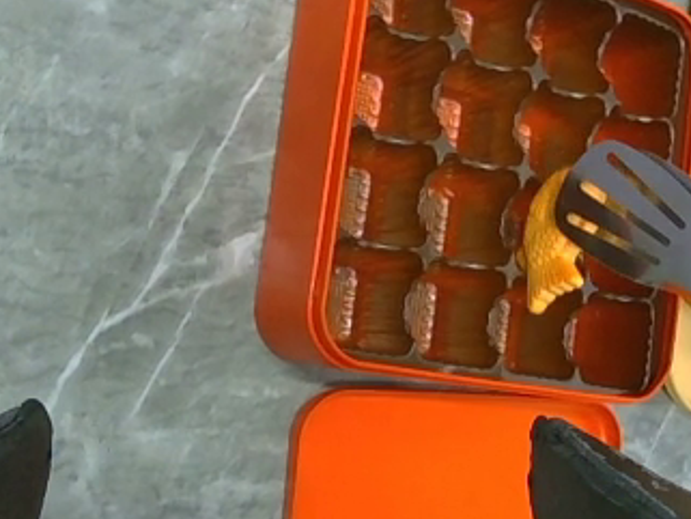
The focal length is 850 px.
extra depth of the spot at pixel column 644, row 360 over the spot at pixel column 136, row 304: 5.7 centimeters.
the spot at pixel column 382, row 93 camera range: 37.7 centimeters.
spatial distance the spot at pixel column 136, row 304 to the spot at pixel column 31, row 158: 6.7 centimeters.
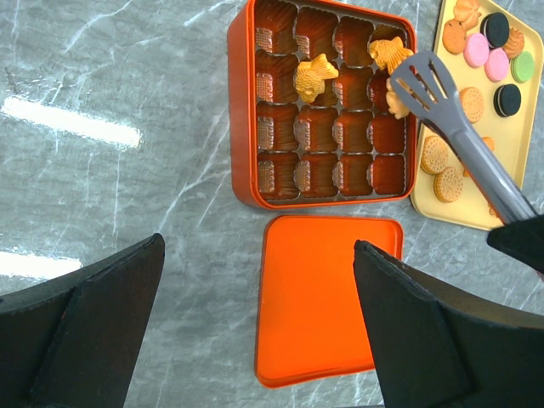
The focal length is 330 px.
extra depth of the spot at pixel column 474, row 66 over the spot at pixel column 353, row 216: 6.1 centimeters.
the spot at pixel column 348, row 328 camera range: 39.6 centimeters.
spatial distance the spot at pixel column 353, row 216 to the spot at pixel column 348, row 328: 13.4 centimeters.
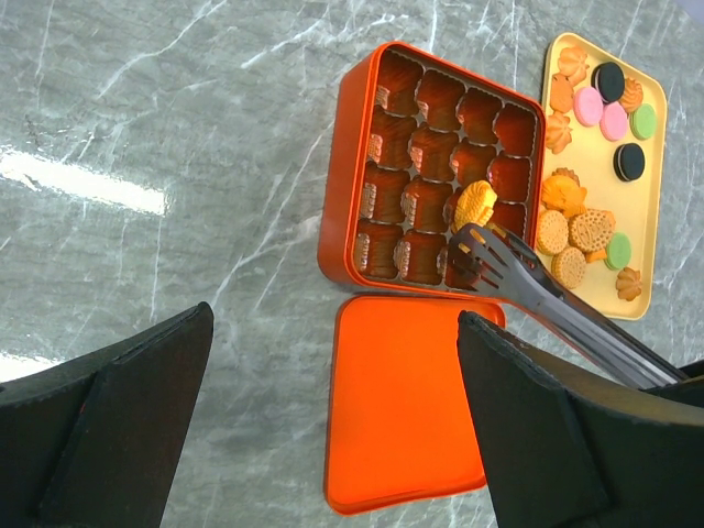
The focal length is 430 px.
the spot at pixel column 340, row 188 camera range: 33.1 centimeters.
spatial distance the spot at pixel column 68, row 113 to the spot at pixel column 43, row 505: 28.1 centimeters.
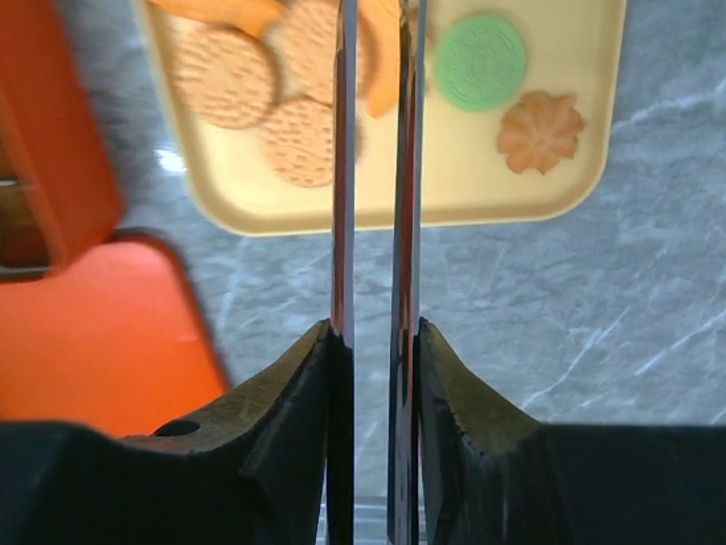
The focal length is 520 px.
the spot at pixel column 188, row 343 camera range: 35.4 centimeters.
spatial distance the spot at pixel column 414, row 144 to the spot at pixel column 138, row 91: 19.4 centimeters.
